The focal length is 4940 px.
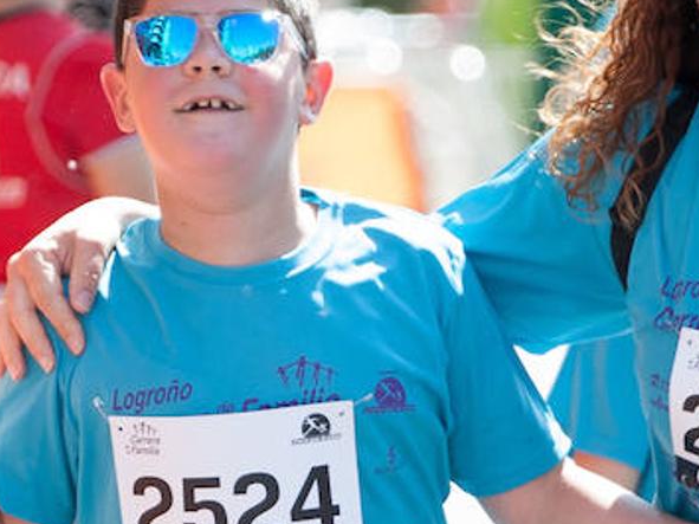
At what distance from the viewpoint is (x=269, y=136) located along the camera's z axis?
20.1ft

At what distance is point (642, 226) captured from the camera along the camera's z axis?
20.8ft

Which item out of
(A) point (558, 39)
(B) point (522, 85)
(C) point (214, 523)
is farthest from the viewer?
(B) point (522, 85)

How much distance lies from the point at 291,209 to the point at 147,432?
0.39 metres

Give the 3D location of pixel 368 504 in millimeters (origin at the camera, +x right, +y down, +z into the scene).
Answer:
(23, 296, 6040)

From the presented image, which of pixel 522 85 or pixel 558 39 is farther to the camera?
pixel 522 85

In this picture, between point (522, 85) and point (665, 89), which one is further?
point (522, 85)

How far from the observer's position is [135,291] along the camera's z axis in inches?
242

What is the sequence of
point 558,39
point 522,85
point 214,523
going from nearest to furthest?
point 214,523
point 558,39
point 522,85

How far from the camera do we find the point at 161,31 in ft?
20.0

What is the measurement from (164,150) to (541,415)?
614mm

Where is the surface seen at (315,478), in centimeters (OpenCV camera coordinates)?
(-4, 26, 595)

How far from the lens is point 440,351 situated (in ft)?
20.2

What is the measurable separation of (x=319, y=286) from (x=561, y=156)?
0.58 meters

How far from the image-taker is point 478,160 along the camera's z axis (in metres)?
24.9

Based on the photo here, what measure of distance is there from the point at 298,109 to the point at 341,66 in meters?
20.0

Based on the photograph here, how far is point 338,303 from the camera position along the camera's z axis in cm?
608

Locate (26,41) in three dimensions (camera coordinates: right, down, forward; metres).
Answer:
(-0.66, -0.45, 10.15)

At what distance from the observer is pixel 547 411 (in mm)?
6343

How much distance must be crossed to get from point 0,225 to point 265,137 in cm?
409

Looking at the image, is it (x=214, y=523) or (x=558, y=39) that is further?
(x=558, y=39)

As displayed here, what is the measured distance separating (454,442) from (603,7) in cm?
105

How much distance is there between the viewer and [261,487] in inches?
234
